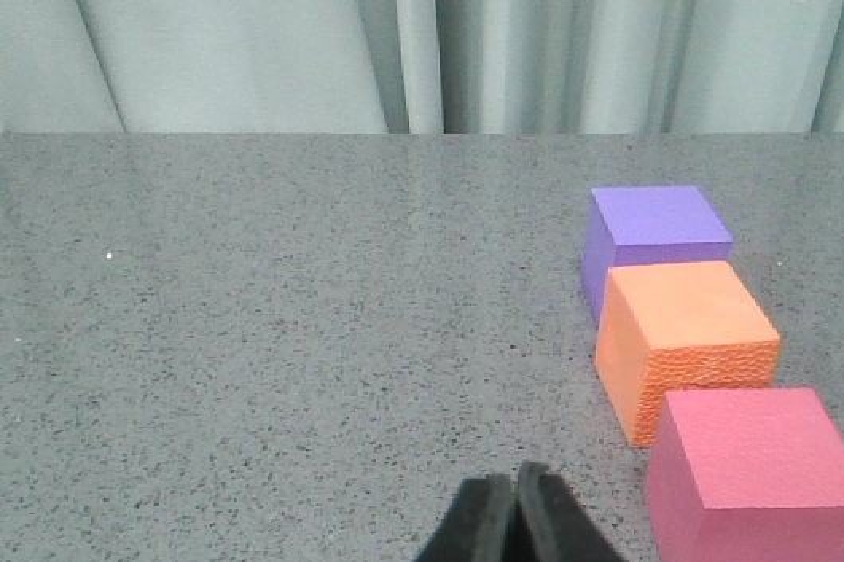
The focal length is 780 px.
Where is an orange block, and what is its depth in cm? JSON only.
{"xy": [685, 325], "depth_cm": 33.5}
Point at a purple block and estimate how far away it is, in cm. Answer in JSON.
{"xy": [648, 223], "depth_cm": 40.5}
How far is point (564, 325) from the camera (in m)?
0.431
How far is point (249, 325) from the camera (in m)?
0.418
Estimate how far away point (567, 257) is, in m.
0.486
